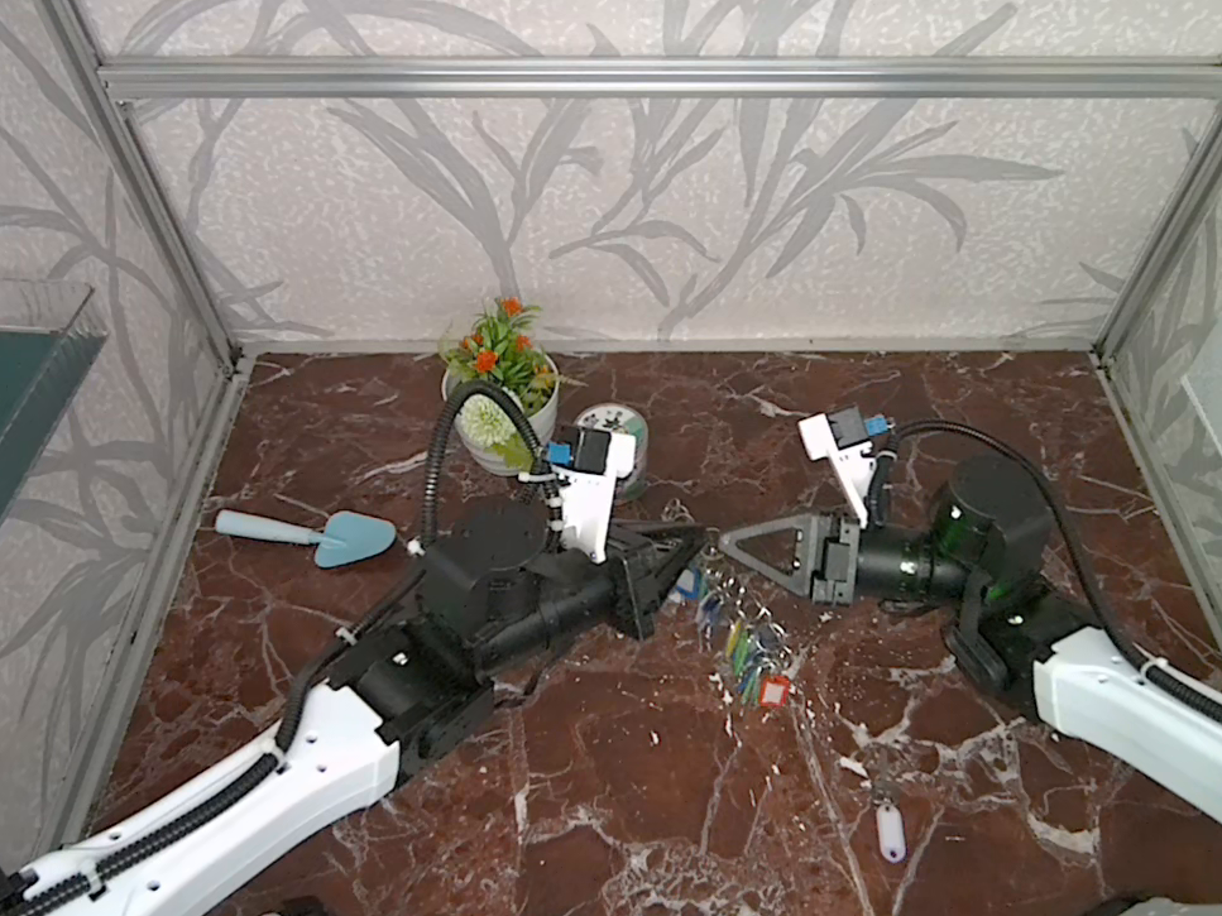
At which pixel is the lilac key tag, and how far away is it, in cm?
(891, 830), 84.9 cm
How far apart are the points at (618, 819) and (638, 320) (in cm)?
64.5
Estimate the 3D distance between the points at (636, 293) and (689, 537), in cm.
59.1
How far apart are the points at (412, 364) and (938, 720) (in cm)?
76.8
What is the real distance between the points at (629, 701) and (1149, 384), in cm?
81.2
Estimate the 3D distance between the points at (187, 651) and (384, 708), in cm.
53.4
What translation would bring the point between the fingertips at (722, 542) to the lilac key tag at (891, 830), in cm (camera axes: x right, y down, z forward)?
16.7, 27.8, 12.5
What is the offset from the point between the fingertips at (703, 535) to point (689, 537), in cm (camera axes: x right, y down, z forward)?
-1.2, 0.0, -1.3
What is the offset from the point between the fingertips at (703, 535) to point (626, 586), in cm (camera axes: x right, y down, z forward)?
-5.9, 2.5, -8.6
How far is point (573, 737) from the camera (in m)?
0.90
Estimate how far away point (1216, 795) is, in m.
0.50
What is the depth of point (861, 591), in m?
0.69
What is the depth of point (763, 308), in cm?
125.3
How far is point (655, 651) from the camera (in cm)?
96.2
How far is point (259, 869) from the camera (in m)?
0.50
